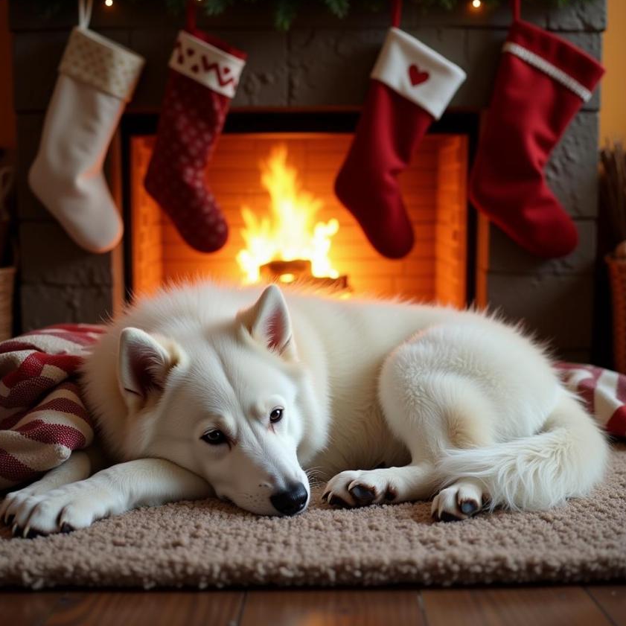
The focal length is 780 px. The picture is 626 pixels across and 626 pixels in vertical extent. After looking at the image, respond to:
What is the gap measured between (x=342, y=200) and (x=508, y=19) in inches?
37.0

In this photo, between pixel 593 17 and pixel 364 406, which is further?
pixel 593 17

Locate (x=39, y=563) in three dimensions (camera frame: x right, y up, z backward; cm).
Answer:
(-45, -41, -128)

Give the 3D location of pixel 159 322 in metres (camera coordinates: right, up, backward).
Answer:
(-0.34, -0.02, -1.74)

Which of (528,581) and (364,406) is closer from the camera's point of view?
(528,581)

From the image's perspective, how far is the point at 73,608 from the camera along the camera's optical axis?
1226mm

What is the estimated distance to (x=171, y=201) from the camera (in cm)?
304

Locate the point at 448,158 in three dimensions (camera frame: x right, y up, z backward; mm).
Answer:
(605, 692, -3490)

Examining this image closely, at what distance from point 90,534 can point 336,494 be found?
0.48 metres

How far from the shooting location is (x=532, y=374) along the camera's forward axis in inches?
70.3

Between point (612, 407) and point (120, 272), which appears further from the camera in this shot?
point (120, 272)

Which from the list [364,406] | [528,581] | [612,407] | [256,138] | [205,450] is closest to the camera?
[528,581]

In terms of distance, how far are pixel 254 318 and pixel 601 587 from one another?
2.66 ft

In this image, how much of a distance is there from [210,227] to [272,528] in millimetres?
1818

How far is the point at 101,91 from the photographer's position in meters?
2.93

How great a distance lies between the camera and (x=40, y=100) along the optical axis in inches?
120

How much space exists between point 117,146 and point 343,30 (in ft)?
3.31

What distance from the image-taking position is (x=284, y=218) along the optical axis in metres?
3.51

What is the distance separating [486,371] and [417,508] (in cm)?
37

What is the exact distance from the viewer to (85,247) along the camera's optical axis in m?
3.07

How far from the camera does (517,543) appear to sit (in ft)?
4.54

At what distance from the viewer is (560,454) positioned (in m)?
1.59

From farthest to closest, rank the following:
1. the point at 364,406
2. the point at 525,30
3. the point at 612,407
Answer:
the point at 525,30, the point at 612,407, the point at 364,406
